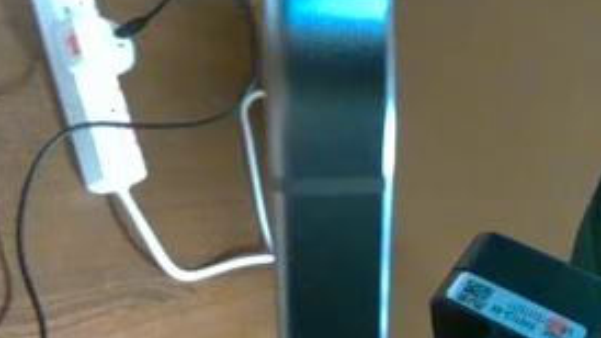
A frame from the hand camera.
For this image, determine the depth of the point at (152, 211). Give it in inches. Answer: The depth is 27.6 inches.
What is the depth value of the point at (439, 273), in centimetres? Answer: It's roughly 95.7 centimetres from the lens.
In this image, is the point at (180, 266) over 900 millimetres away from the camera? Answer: Nope.
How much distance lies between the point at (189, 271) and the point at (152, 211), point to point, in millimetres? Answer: Around 71 millimetres, point to point.
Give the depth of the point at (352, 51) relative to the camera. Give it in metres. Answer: About 0.049 metres from the camera.
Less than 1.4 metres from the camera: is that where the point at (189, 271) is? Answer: Yep.
